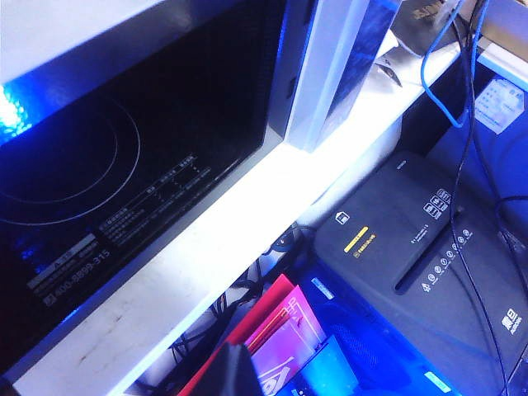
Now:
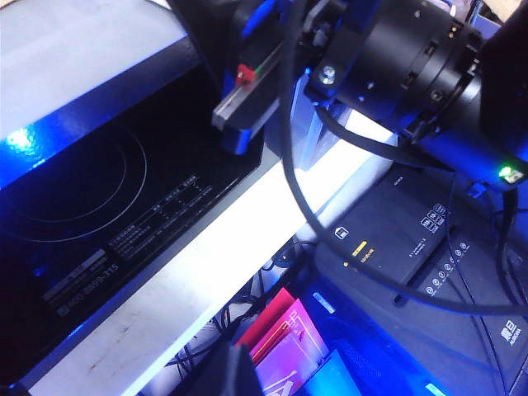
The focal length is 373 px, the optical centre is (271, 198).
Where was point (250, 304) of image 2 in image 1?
[247, 289]
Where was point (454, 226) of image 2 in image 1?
[457, 212]
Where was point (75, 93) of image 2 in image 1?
[53, 52]
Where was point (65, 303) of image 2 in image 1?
[52, 291]
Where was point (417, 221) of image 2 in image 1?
[419, 207]
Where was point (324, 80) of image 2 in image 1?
moved
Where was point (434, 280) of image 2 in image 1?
[436, 268]
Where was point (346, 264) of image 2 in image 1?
[346, 250]
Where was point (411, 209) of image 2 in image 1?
[413, 195]
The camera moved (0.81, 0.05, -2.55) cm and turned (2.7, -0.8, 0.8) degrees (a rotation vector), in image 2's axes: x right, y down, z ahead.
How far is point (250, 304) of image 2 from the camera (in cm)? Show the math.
In image 1: (247, 289)
Lens distortion: small
With the camera's turn undone = (247, 289) rotated by (-2.7, 0.8, -0.8) degrees = (253, 308)
Disparity in y = 308 - 304 = 4 px, too small to triangulate
Depth ≈ 80.3 cm
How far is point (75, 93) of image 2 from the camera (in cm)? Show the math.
In image 1: (53, 52)
Lens distortion: small
With the camera's turn undone = (53, 52) rotated by (-2.7, 0.8, -0.8) degrees = (62, 76)
Disparity in y = 76 - 93 = -17 px
Pixels from centre = 76 - 198 = -122 px
Depth = (focal length · move down - pixels from centre · move ahead) / disparity = (373 · 0.05 - (-122) · (-2.55)) / (-17) = (18.65 - 311.1) / (-17) = -292.45 / (-17) = 17.2 cm
